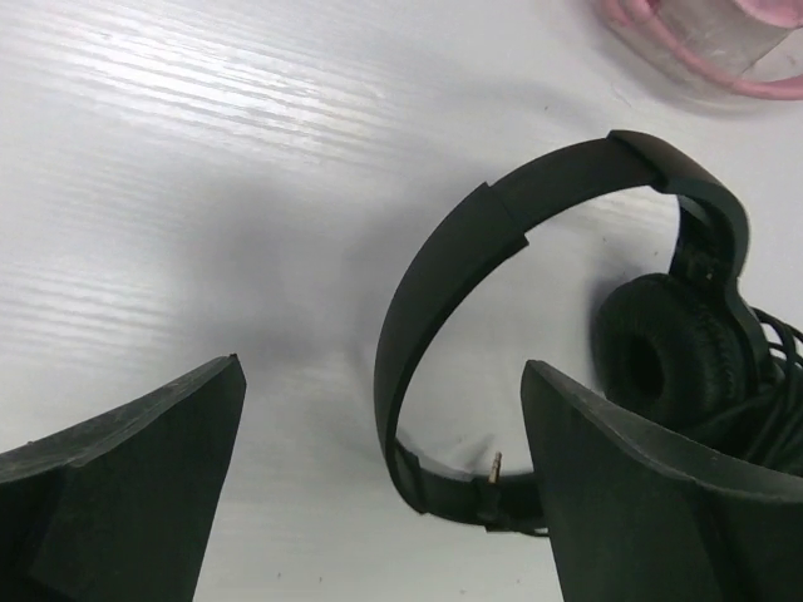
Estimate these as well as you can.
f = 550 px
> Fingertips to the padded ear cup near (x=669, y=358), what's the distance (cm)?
11.1 centimeters
